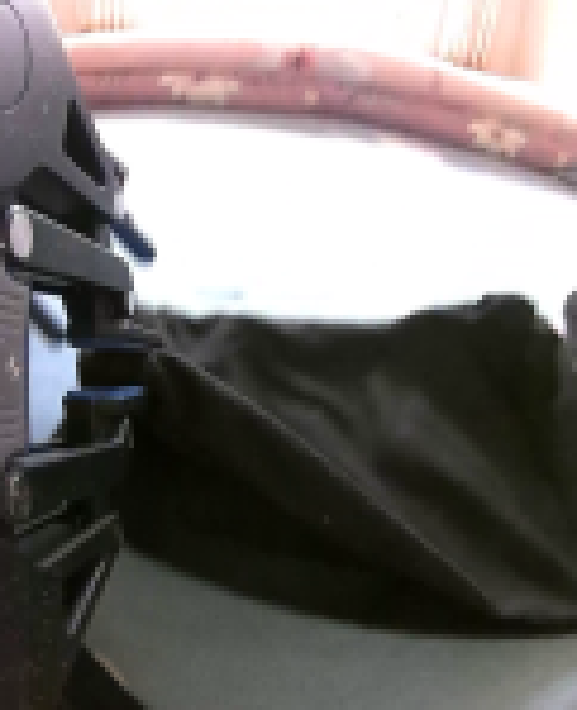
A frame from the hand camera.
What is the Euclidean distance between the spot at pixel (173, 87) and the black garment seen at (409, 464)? approx. 0.92 m
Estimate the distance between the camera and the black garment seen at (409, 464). approx. 0.20 m
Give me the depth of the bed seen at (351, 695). approx. 0.15 m
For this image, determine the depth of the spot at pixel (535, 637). approx. 0.17 m
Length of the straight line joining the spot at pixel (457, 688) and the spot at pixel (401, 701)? approx. 0.03 m
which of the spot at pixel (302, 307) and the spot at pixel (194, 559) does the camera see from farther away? the spot at pixel (302, 307)
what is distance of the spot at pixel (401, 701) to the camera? approx. 0.15 m
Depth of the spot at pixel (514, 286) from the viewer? approx. 0.43 m
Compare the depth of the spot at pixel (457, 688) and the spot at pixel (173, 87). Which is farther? the spot at pixel (173, 87)
